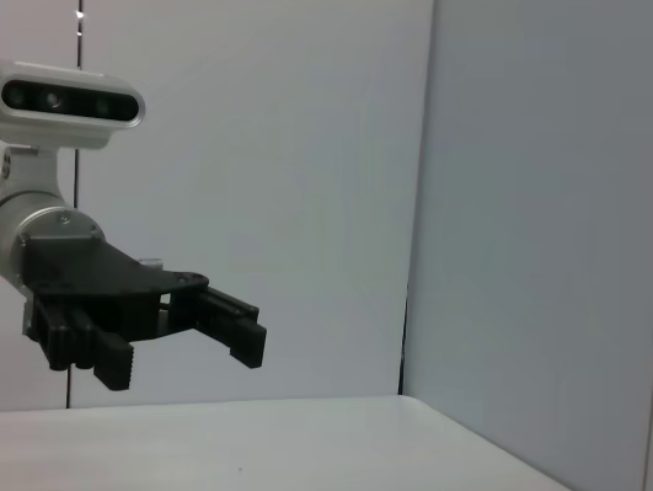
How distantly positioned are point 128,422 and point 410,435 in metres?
0.30

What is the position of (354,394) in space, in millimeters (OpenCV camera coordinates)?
(36, 188, 936)

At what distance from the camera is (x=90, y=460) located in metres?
0.66

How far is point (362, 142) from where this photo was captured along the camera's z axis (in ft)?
2.96

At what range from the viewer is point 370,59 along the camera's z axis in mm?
894

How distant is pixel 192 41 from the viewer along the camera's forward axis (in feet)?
2.65

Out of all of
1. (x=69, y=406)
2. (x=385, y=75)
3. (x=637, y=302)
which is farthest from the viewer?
(x=385, y=75)

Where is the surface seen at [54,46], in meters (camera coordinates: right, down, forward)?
(-0.274, -0.201, 0.757)

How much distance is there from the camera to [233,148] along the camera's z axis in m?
0.84

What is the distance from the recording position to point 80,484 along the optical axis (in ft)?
2.00

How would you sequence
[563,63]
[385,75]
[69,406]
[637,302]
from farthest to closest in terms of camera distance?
1. [385,75]
2. [69,406]
3. [563,63]
4. [637,302]

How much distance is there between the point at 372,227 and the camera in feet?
3.02

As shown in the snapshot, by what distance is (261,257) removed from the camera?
0.87 meters

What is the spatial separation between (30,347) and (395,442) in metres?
0.39

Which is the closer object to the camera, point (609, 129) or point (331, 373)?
point (609, 129)

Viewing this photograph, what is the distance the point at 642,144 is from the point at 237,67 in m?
0.43

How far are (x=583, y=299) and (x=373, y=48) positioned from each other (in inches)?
15.68

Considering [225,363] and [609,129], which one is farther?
[225,363]

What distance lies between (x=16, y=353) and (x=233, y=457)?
0.862 feet

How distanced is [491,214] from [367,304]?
21.0 cm

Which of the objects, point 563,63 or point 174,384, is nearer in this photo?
point 563,63

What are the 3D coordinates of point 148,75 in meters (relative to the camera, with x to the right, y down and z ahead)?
(-0.189, -0.180, 0.791)

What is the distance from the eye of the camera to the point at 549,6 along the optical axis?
0.72 metres
